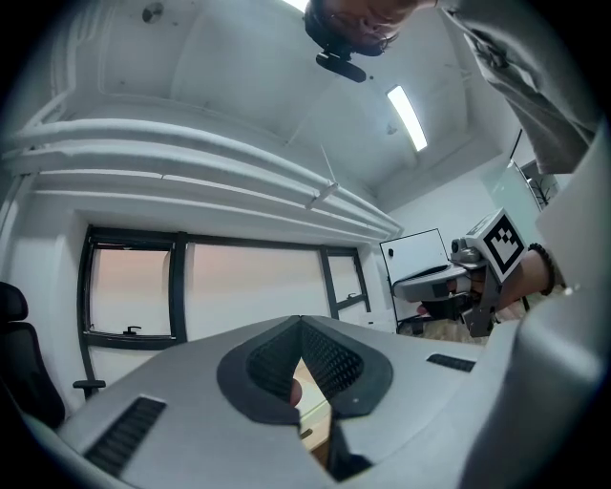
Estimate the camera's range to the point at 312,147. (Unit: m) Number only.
1.94
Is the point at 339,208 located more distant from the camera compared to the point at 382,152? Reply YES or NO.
NO
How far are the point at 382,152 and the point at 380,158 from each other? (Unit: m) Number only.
0.14
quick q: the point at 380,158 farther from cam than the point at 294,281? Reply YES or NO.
YES
